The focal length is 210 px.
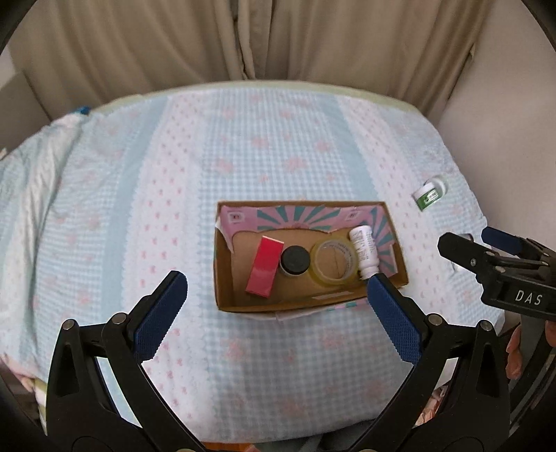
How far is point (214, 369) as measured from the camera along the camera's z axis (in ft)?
0.965

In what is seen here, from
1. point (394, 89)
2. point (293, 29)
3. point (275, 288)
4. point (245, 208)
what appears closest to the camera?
point (245, 208)

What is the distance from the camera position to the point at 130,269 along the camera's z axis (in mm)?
351

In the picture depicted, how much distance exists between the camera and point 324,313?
36.3 centimetres

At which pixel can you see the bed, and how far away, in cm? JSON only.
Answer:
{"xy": [278, 146], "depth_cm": 52.8}

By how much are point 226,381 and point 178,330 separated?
12.7 cm

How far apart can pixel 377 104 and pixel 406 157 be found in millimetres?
265

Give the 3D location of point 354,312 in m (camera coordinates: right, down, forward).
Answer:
(0.148, 0.190, 0.367)

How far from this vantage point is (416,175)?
55.1 centimetres

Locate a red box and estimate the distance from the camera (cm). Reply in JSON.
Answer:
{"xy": [263, 271], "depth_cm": 35.0}

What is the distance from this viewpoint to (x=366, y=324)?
1.167ft

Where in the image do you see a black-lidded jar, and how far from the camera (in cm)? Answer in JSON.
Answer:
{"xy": [294, 261], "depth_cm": 36.2}

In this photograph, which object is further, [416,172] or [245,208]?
[416,172]

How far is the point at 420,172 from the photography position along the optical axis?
558mm

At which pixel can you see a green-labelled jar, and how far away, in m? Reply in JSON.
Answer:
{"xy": [430, 196], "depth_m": 0.459}

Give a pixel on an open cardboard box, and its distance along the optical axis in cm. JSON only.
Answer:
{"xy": [222, 278], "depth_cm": 31.1}

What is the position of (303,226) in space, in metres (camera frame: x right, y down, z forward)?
(0.047, 0.023, 0.404)

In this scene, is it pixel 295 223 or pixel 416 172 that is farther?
pixel 416 172

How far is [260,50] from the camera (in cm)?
65.6

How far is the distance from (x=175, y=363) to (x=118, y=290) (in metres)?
0.186

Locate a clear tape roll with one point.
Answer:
(334,261)

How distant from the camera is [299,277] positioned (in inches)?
15.33

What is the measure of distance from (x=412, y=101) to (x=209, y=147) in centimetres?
99.5
